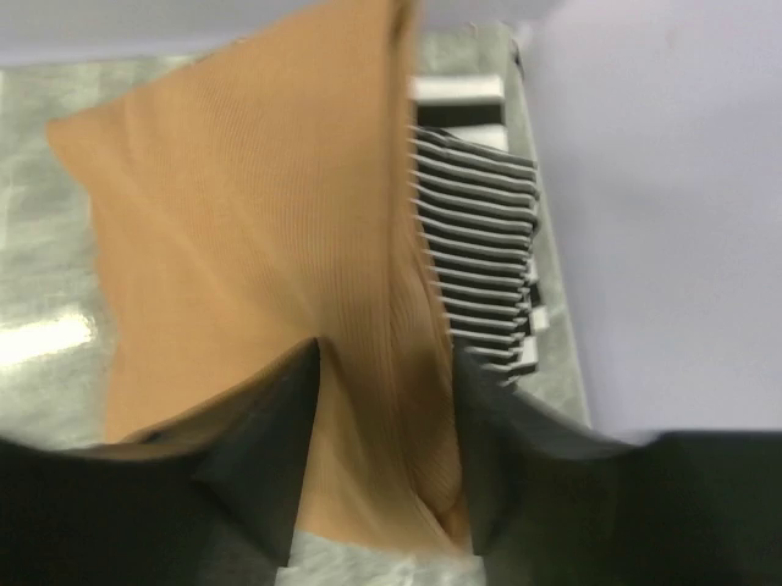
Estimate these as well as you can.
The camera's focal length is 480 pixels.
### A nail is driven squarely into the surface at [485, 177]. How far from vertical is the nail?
6 degrees.

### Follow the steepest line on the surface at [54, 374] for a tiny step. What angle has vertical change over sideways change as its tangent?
0 degrees.

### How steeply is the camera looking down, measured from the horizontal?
70 degrees.

